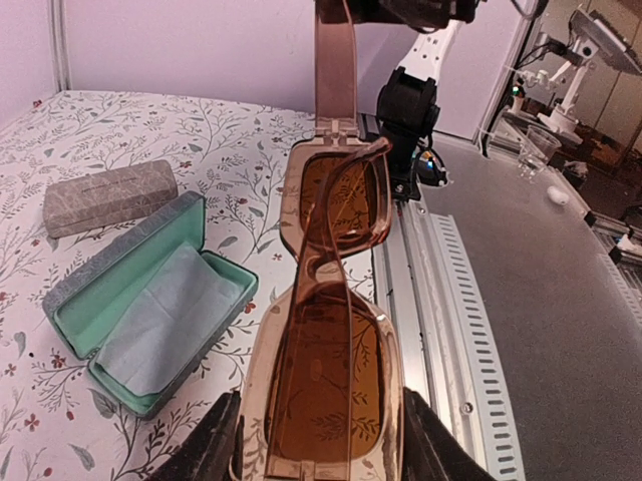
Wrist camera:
Find the depth of the spot at pixel (280,329). Answer in cm.
Answer:
9.7
For this image, determine the depth of the spot at pixel (383,105). Answer in cm.
Answer:
45.2
In three-dimensional space, how far apart are the spot at pixel (599,113) and the spot at pixel (35,221) (cm)?
Answer:
510.6
What is the distance between the spot at pixel (280,329) and the spot at pixel (564,140), measured point to point (cm)?
Answer:
134.2
